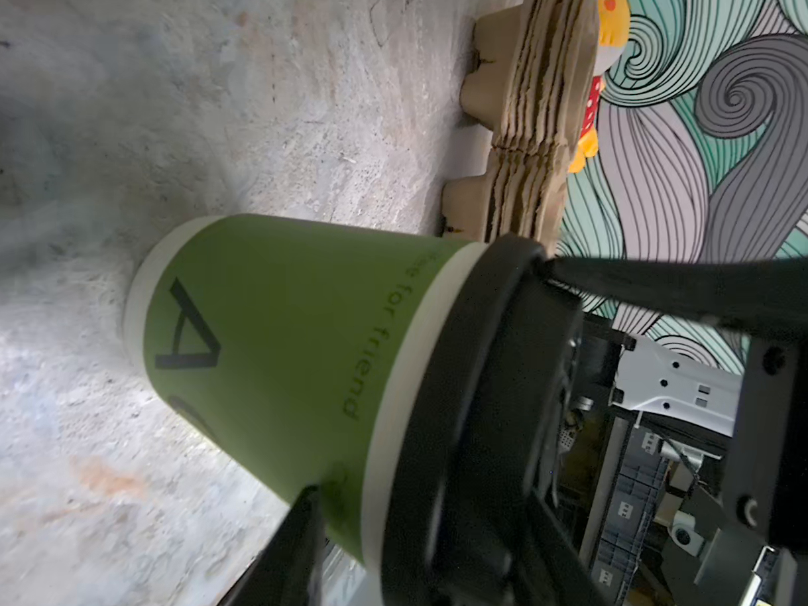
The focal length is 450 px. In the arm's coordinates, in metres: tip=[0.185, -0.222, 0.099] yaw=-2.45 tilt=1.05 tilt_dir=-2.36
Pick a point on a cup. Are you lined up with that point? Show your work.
Cup: at (277, 335)
Spot straight below the gripper: (192, 395)
Gap right in the image ≈ 0.002 m
Gap up in the image ≈ 0.027 m
Image right, in the arm's axes = (cos(yaw), sin(yaw)) = (cos(-2.45), sin(-2.45)) = (-0.770, -0.638)
Image up, in the arm's axes = (-sin(yaw), cos(yaw)) = (0.638, -0.770)
Move = gap right × image right + gap up × image up = 0.002 × (-0.770, -0.638) + 0.027 × (0.638, -0.770) = (0.016, -0.022) m
New position = tip + move = (0.185, -0.222) + (0.016, -0.022) = (0.201, -0.244) m
Distance to move = √(0.016² + (-0.022)²) = 0.027 m
Lined up (within 0.02 m)? 0.027 ≥ 0.02, so no
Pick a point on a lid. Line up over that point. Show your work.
Lid: at (443, 424)
Spot straight below the gripper: (192, 395)
Gap right in the image ≈ -0.002 m
Gap up in the image ≈ 0.025 m (measured parallel to the ground, though from here the point appears below the landing spot)
Image right, in the arm's axes = (cos(yaw), sin(yaw)) = (cos(-2.45), sin(-2.45)) = (-0.770, -0.638)
Image up, in the arm's axes = (-sin(yaw), cos(yaw)) = (0.638, -0.770)
Move = gap right × image right + gap up × image up = -0.002 × (-0.770, -0.638) + 0.025 × (0.638, -0.770) = (0.017, -0.018) m
New position = tip + move = (0.185, -0.222) + (0.017, -0.018) = (0.202, -0.240) m
Distance to move = √(0.017² + (-0.018)²) = 0.025 m
Lined up already (within 0.02 m)? 0.025 ≥ 0.02, so no
